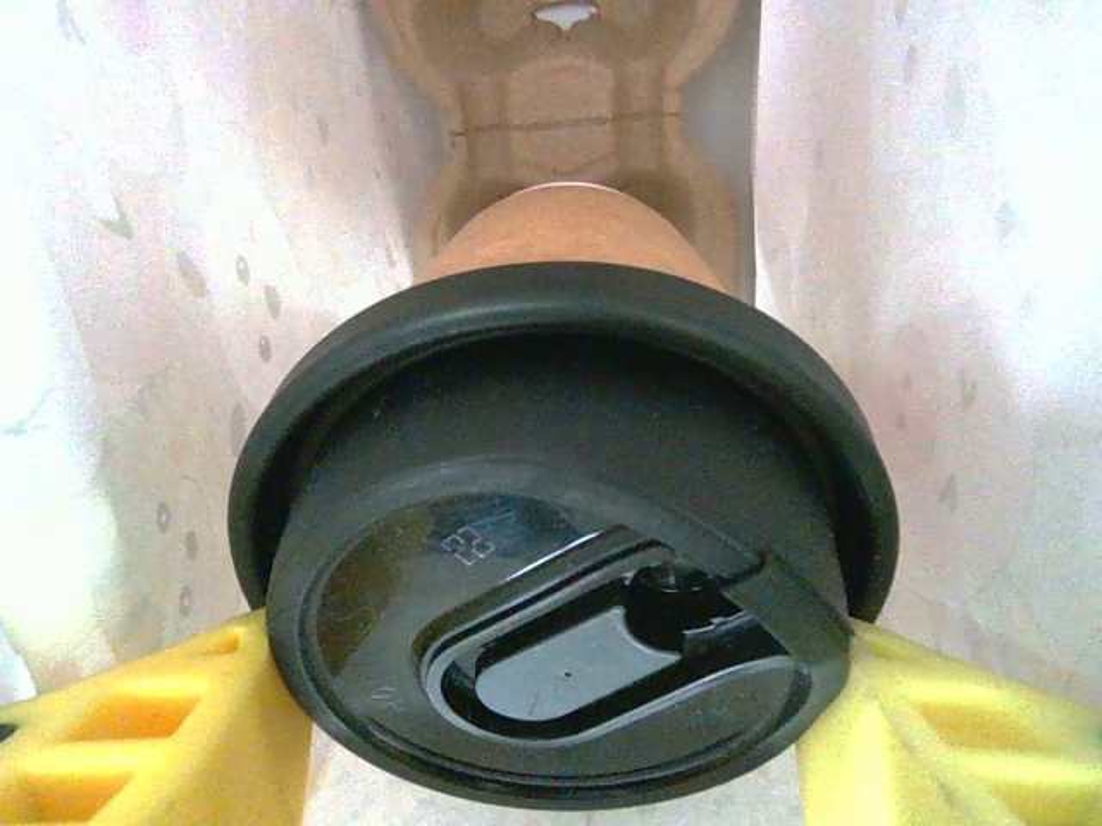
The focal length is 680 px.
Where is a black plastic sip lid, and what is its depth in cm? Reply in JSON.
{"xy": [563, 525], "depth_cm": 7.5}
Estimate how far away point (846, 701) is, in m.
0.076
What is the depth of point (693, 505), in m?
0.068
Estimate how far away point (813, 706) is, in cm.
8.2
